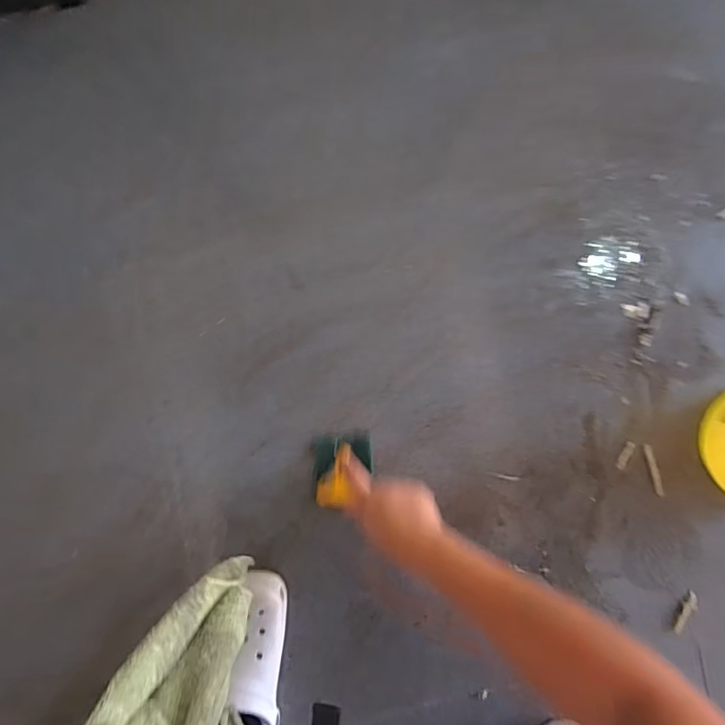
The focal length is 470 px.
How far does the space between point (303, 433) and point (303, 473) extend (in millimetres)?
49

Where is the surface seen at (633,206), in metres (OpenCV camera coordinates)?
(0.343, -0.198, 0.594)

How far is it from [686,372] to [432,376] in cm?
32.2

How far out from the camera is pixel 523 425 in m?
0.590

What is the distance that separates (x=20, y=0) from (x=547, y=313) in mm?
745

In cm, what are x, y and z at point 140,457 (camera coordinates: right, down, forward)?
(-27.4, 11.6, 57.8)

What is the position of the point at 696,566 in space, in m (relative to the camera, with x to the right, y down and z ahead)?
(0.424, 0.259, 0.597)

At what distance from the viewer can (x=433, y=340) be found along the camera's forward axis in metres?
0.586

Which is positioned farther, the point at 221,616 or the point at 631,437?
the point at 631,437

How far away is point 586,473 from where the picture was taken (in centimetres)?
59.5

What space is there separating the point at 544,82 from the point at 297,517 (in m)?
0.628

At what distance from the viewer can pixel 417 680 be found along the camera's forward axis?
59.3 cm

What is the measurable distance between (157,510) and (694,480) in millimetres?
672

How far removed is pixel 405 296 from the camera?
58.5cm

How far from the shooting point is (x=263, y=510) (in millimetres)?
585

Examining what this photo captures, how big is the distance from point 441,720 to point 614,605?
0.852ft

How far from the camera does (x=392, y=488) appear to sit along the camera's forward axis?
0.503 meters

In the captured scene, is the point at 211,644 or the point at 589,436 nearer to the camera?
the point at 211,644

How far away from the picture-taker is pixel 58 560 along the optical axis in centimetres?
56.0

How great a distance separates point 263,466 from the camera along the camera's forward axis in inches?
23.10

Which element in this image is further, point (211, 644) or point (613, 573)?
point (613, 573)
